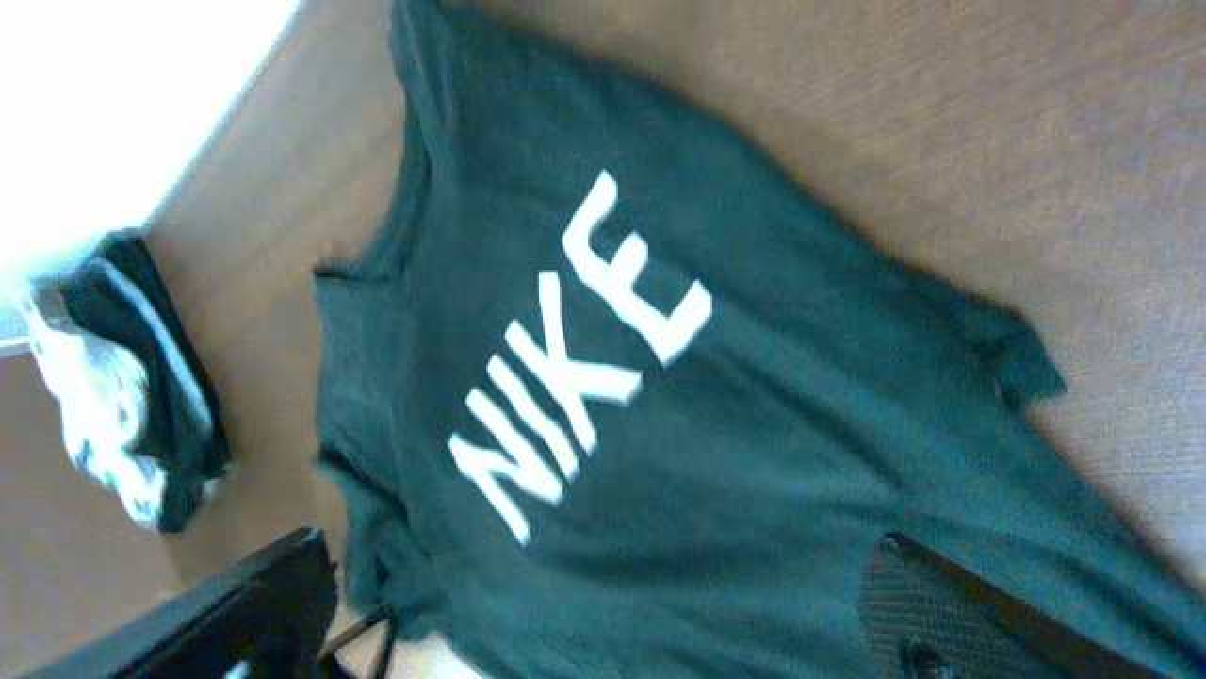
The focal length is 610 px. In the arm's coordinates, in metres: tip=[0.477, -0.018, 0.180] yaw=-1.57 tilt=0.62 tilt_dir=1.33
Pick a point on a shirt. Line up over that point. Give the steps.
Shirt: pixel (756, 434)
Spot straight below the gripper: (860, 324)
Offset right in the picture ≈ -0.040 m
Offset up in the picture ≈ -0.060 m
Picture right, in the arm's axes = (cos(yaw), sin(yaw)) = (cos(-1.57), sin(-1.57)) = (0.001, -1.000)
Picture up, in the arm's axes = (-sin(yaw), cos(yaw)) = (1.000, 0.001)
Move = offset right × picture right + offset up × picture up = -0.040 × (0.001, -1.000) + (-0.060) × (1.000, 0.001) = (-0.060, 0.040) m
New position = tip + move = (0.477, -0.018) + (-0.060, 0.040) = (0.417, 0.022) m
Distance to move = √((-0.060)² + 0.040²) = 0.072 m
Already lined up (within 0.02 m)? 0.072 ≥ 0.02, so no
